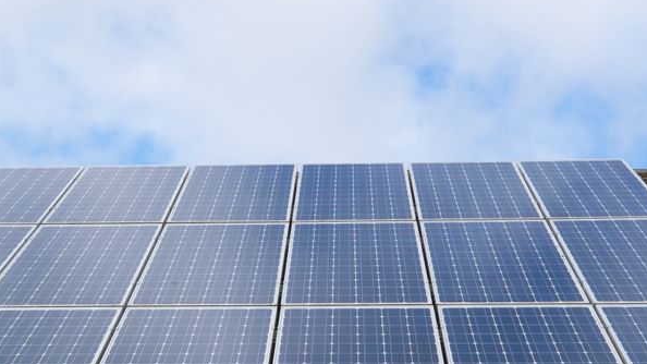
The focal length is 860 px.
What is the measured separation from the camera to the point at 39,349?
8182mm

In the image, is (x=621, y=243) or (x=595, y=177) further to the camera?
(x=595, y=177)

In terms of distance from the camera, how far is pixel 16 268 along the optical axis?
382 inches

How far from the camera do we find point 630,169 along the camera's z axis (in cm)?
1221

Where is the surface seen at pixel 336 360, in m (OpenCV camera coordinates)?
(0.11, 1.61, 7.79)

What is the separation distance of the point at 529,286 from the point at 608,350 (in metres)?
1.17

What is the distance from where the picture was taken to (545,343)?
26.5ft

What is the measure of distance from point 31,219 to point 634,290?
7280mm

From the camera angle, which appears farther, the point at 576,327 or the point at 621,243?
the point at 621,243

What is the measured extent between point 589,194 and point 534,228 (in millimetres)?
1459

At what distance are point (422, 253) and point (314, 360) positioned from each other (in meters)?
2.38

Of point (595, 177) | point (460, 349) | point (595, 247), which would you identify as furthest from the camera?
point (595, 177)

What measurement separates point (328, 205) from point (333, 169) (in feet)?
4.61

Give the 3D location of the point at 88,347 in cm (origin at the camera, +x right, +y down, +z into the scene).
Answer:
(-226, 159, 816)

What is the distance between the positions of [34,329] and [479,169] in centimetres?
653

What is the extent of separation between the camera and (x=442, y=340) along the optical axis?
26.6ft

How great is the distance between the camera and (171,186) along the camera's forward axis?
11.8 m

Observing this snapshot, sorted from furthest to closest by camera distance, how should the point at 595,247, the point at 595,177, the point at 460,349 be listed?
the point at 595,177, the point at 595,247, the point at 460,349

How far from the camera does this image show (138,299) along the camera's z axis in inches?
351

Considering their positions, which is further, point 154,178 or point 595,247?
point 154,178

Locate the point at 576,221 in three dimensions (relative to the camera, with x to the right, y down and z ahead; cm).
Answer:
(303, 48, 1045)

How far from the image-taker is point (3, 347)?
8.26 metres

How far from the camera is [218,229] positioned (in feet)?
34.0
